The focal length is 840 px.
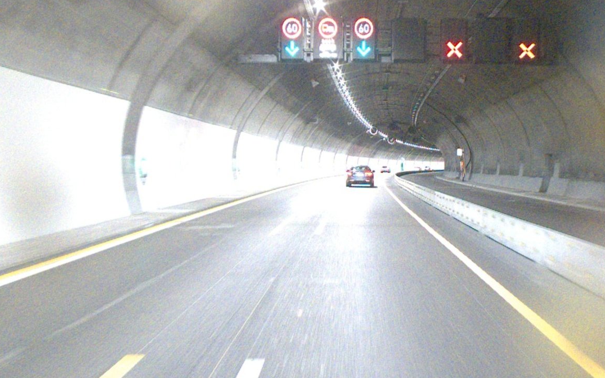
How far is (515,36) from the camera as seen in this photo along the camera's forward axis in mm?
30841

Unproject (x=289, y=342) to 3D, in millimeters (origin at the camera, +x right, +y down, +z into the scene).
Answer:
(-107, 1243, 7199)

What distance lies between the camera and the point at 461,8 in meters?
35.0

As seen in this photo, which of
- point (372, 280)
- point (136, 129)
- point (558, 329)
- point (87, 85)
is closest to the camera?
point (558, 329)

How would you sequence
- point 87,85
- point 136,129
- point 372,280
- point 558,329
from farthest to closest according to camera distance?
point 136,129 > point 87,85 > point 372,280 > point 558,329

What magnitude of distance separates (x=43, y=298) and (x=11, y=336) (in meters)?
2.11

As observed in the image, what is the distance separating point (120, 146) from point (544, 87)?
23712mm

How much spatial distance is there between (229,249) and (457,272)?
15.1 feet

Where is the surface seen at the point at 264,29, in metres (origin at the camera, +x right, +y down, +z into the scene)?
(-1.41, -5.75, 31.93)

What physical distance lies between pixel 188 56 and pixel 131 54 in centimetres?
515

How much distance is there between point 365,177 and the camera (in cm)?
5511

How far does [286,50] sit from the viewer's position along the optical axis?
31.3m

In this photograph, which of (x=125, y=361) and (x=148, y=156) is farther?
(x=148, y=156)

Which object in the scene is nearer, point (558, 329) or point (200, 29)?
point (558, 329)

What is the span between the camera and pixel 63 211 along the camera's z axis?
18504 millimetres

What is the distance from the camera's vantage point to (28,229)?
16.4 m

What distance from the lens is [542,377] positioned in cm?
608

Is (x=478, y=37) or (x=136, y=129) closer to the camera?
(x=136, y=129)

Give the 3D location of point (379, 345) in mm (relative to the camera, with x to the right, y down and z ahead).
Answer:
(655, 1268, 7137)

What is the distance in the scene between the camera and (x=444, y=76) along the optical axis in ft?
190

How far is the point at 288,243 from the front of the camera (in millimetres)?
16220

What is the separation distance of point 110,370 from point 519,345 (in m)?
3.31

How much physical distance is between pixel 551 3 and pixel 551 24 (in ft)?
7.54
